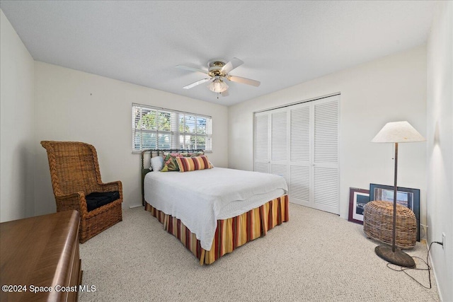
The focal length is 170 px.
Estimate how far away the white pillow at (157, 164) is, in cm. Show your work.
Edge pixels: (156, 156), (156, 171)
Real size ≈ 31.7 cm
Apparent size = 171 − 156 = 15 px
Distance = focal length × real size / apparent size = 170 × 31.7 / 15 = 359.3 cm
